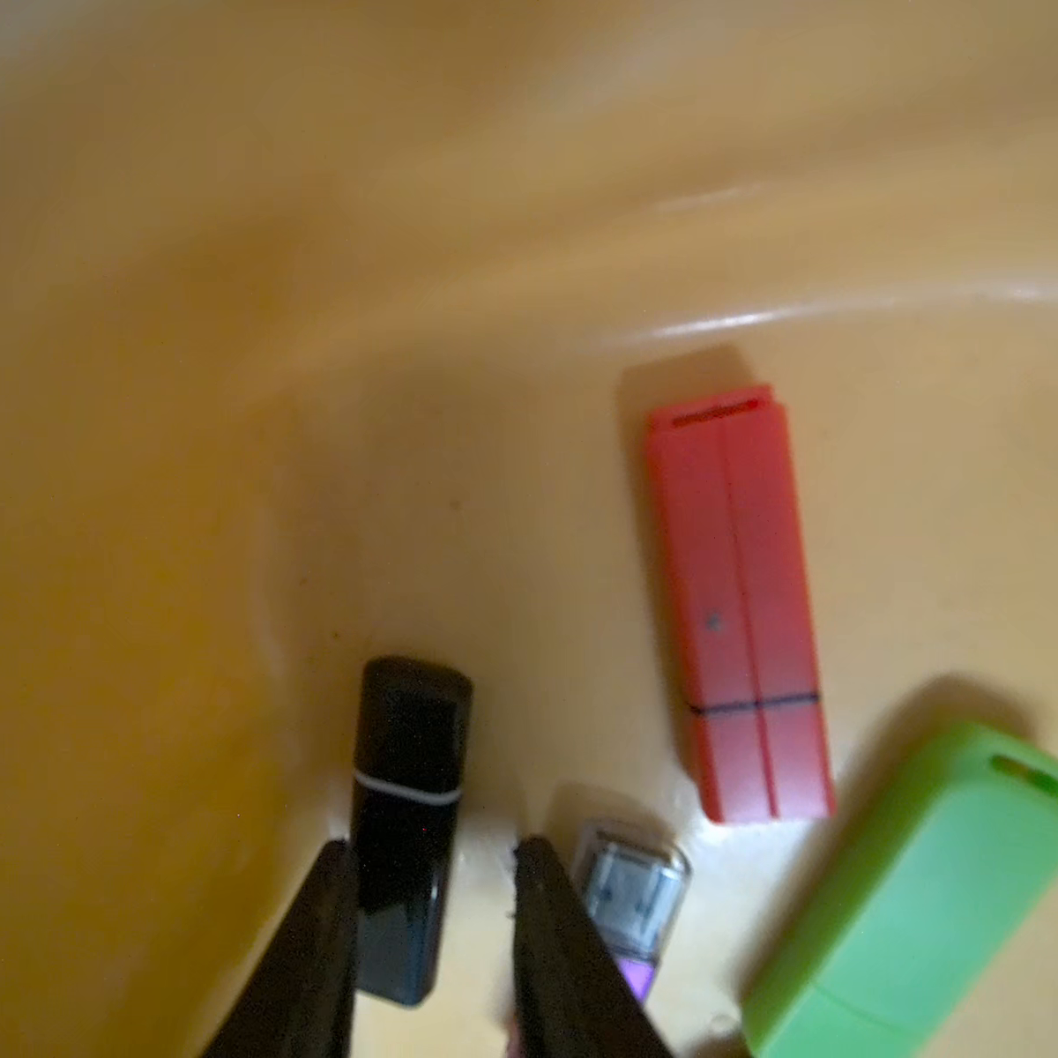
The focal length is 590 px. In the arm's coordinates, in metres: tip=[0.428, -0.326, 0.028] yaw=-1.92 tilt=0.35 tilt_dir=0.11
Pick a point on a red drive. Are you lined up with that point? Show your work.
Red drive: at (737, 597)
Spot straight below the gripper: (454, 864)
Gap right in the picture ~ 0.038 m
Gap up in the picture ~ 0.044 m
Picture right, in the arm's axes = (cos(yaw), sin(yaw)) = (cos(-1.92), sin(-1.92)) = (-0.342, -0.940)
Picture up, in the arm's axes = (-sin(yaw), cos(yaw)) = (0.940, -0.342)
Move = gap right * picture right + gap up * picture up = 0.038 * (-0.342, -0.940) + 0.044 * (0.940, -0.342) = (0.028, -0.051) m
Target = tip + move = (0.428, -0.326) + (0.028, -0.051) = (0.456, -0.377) m
Distance to move = sqrt(0.028**2 + (-0.051)**2) = 0.058 m
Lined up (within 0.02 m)? 0.058 >= 0.02, so no
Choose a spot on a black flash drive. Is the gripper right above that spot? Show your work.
Black flash drive: at (411, 733)
Spot straight below the gripper: (454, 864)
Gap right in the picture ~ -0.007 m
Gap up in the picture ~ 0.022 m
Picture right, in the arm's axes = (cos(yaw), sin(yaw)) = (cos(-1.92), sin(-1.92)) = (-0.342, -0.940)
Picture up, in the arm's axes = (-sin(yaw), cos(yaw)) = (0.940, -0.342)
Move = gap right * picture right + gap up * picture up = -0.007 * (-0.342, -0.940) + 0.022 * (0.940, -0.342) = (0.023, -0.001) m
Target = tip + move = (0.428, -0.326) + (0.023, -0.001) = (0.451, -0.327) m
Distance to move = sqrt(0.023**2 + (-0.001)**2) = 0.023 m
Lined up (within 0.02 m)? 0.023 >= 0.02, so no
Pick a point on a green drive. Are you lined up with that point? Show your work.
Green drive: at (927, 879)
Spot straight below the gripper: (454, 864)
Gap right in the picture ~ 0.065 m
Gap up in the picture ~ 0.008 m (measured in the arm's xy plane; from this camera angle, the point appears below the landing spot)
Picture right, in the arm's axes = (cos(yaw), sin(yaw)) = (cos(-1.92), sin(-1.92)) = (-0.342, -0.940)
Picture up, in the arm's axes = (-sin(yaw), cos(yaw)) = (0.940, -0.342)
Move = gap right * picture right + gap up * picture up = 0.065 * (-0.342, -0.940) + 0.008 * (0.940, -0.342) = (-0.015, -0.064) m
Target = tip + move = (0.428, -0.326) + (-0.015, -0.064) = (0.413, -0.390) m
Distance to move = sqrt((-0.015)**2 + (-0.064)**2) = 0.066 m
Lined up (within 0.02 m)? 0.066 >= 0.02, so no
